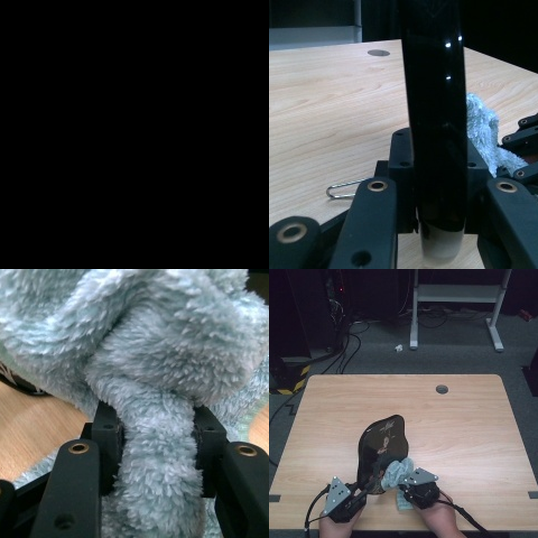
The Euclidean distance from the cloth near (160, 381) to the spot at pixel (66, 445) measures 4 cm.
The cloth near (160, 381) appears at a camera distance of 8 cm.
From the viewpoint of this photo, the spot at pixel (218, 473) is 8 cm away.
